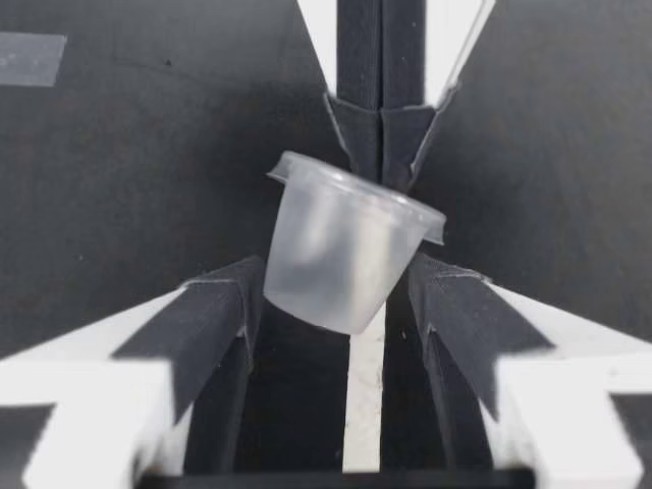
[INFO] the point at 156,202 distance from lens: 7 inches.
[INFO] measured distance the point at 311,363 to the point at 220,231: 2 inches.
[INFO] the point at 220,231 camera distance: 7 inches.
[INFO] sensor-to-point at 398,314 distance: 7 inches.
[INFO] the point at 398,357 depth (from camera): 7 inches.
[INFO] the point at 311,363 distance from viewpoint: 7 inches.
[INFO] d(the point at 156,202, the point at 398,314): 3 inches.
